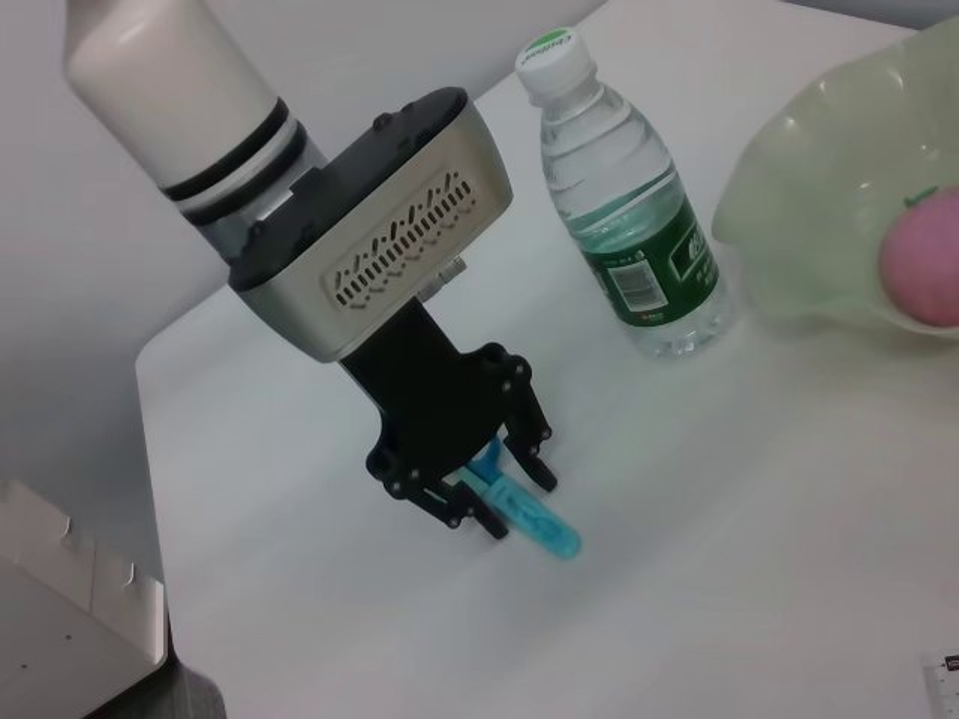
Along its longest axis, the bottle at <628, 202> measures 17.8 centimeters.
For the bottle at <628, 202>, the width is 5.9 centimeters.
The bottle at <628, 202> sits 42.5 centimeters from the camera.
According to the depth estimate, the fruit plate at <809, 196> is 48.3 centimeters from the camera.
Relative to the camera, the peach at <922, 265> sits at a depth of 38.8 centimeters.
